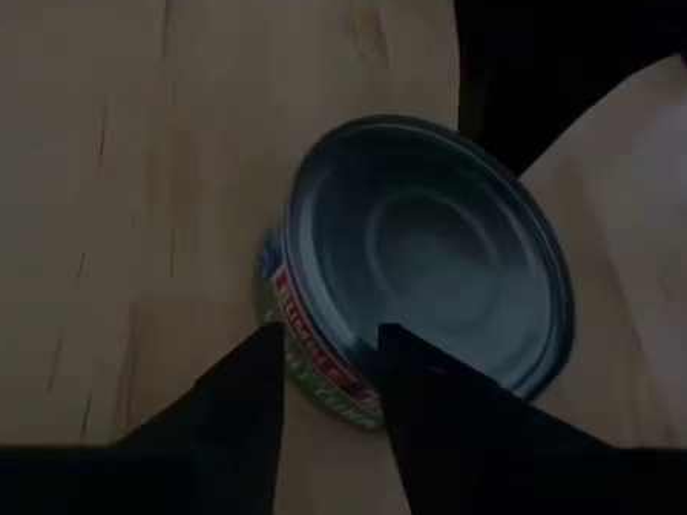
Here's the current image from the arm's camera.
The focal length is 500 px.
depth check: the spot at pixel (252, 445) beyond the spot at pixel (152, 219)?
no

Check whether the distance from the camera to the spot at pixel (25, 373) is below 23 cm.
yes

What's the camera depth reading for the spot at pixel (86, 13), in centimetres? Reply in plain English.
I'd estimate 14 cm.

